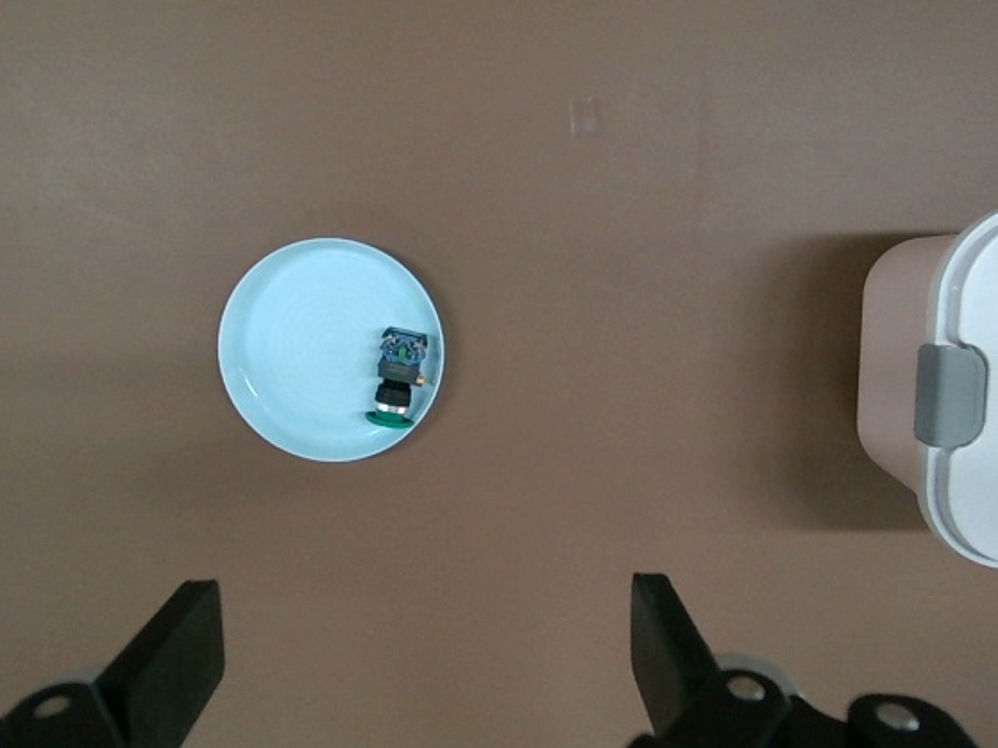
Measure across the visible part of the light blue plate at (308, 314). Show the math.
Physical size ≈ 18.3 cm
Edge pixels: (330, 238), (330, 460)
Size in pixels = 460 - 238 = 222 px
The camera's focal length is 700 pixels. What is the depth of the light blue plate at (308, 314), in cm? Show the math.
Distance from the camera = focal length * physical size / size in pixels = 700 * 18.3 / 222 = 57.7 cm
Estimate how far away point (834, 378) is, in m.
0.58
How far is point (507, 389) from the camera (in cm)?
58.4
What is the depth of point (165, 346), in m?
0.58
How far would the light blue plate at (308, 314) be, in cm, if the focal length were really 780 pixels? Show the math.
Distance from the camera = focal length * physical size / size in pixels = 780 * 18.3 / 222 = 64.3 cm
